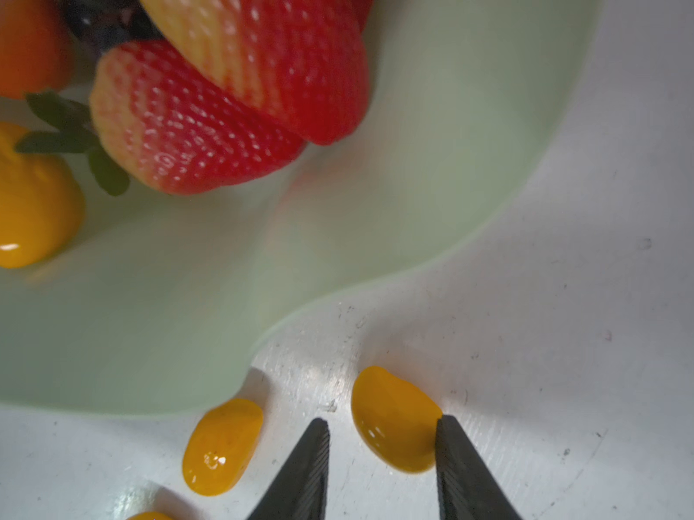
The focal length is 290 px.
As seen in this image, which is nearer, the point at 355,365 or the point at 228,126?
the point at 228,126

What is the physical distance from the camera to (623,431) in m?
0.102

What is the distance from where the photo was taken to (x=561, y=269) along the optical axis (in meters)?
0.099

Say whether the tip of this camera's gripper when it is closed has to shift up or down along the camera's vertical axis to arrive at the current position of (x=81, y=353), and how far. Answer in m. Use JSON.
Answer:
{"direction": "up", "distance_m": 0.031}

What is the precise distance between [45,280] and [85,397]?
0.041m

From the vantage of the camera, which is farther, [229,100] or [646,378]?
[646,378]

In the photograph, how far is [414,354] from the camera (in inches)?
4.33

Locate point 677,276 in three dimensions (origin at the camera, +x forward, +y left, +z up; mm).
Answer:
(95, -110, -5)

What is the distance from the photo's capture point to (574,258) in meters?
0.098

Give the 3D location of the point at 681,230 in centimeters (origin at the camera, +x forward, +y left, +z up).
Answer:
(9.3, -11.0, 0.9)

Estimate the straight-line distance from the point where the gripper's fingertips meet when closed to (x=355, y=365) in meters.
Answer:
0.025

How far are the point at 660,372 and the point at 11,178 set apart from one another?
207mm

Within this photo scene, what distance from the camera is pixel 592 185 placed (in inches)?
3.75

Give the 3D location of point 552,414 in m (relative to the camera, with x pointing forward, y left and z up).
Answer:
(0.106, -0.076, -0.053)

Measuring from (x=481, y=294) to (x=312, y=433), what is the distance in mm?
71

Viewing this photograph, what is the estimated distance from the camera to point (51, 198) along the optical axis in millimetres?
84

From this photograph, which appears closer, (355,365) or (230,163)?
(230,163)

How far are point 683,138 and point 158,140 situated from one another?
6.14 inches

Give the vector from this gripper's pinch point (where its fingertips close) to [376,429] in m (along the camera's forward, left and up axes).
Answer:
(0.005, -0.003, -0.002)

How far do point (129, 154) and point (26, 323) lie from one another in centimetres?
4.8

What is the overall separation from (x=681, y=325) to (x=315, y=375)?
0.129 metres

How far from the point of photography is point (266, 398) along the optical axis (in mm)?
121

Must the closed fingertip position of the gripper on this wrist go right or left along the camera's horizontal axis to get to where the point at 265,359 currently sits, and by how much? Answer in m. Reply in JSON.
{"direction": "left", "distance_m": 0.040}

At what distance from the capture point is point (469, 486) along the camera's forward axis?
62 mm

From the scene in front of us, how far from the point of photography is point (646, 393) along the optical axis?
100mm
